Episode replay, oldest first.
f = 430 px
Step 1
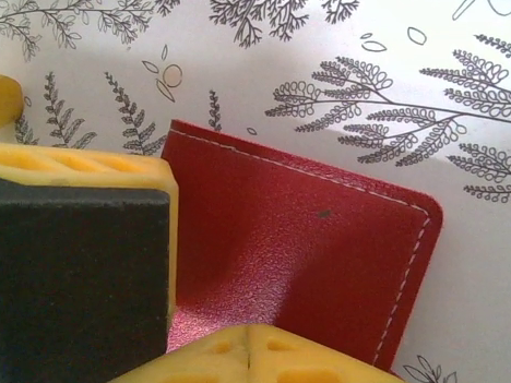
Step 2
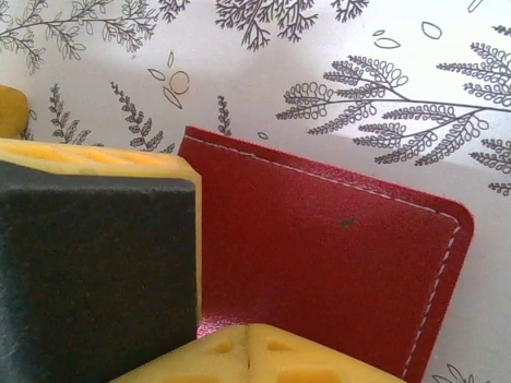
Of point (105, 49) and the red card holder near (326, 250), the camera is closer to the red card holder near (326, 250).
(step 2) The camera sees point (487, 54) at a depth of 96 millimeters.
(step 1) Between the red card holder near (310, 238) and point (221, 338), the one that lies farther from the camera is the red card holder near (310, 238).
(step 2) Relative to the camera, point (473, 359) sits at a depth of 97 millimeters.
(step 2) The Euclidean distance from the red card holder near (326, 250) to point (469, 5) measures 65 millimeters.
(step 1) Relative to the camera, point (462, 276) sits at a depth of 101 millimeters.
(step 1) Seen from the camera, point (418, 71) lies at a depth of 104 millimeters.
